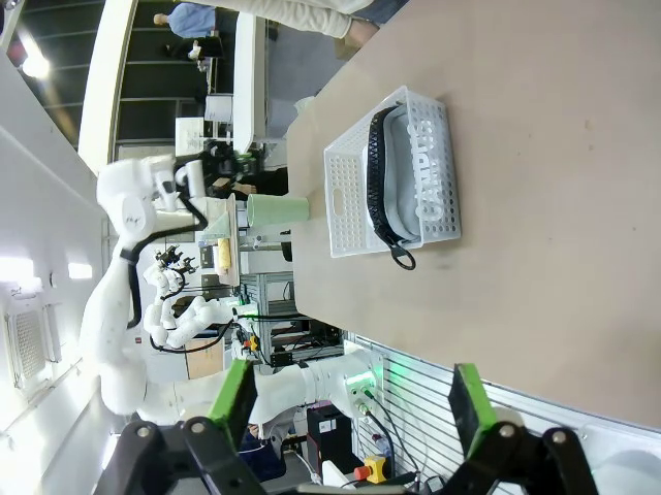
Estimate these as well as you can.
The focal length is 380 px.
Question: Camera distance of the point at x=209, y=56?
Answer: about 3.556 m

Question: What is the depth value of the point at x=560, y=97?
Answer: about 0.315 m

Question: How much distance lies between the point at x=518, y=370 and the point at x=649, y=289, point to point?
Answer: about 0.227 m

